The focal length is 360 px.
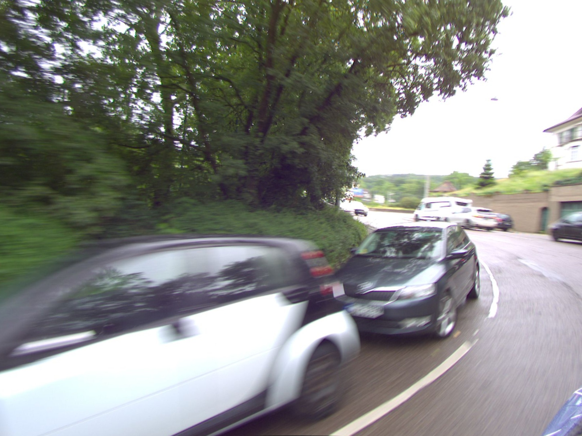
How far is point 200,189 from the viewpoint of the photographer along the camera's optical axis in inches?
439

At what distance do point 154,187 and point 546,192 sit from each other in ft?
109

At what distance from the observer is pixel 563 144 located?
4214 centimetres

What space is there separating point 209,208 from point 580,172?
3604 cm

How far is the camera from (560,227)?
17779 mm

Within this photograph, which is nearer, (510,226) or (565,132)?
(510,226)

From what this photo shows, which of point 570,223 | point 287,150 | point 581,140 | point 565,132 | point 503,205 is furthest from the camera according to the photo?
point 565,132

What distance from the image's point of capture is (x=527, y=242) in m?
15.6

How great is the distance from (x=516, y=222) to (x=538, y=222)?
2133mm

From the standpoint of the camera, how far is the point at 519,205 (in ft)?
109

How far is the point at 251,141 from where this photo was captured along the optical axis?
34.0 feet

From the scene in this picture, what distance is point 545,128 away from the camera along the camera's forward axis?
4746 centimetres

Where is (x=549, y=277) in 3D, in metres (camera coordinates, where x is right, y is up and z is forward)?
(6.03, -1.33, 8.35)

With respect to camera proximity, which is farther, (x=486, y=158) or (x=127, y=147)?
(x=486, y=158)

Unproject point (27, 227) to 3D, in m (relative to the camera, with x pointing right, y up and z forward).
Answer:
(-4.27, -0.14, 5.93)

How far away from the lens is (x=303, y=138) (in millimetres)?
10044

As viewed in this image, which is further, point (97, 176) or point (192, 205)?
point (192, 205)

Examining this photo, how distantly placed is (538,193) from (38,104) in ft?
120

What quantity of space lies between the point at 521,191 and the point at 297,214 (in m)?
31.1

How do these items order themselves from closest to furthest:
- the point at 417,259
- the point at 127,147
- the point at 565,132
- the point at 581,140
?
the point at 417,259
the point at 127,147
the point at 581,140
the point at 565,132

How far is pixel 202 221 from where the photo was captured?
8.76 m

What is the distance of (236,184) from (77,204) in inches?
211

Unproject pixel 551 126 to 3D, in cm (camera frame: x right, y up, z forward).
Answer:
(3373, 1143, 4609)
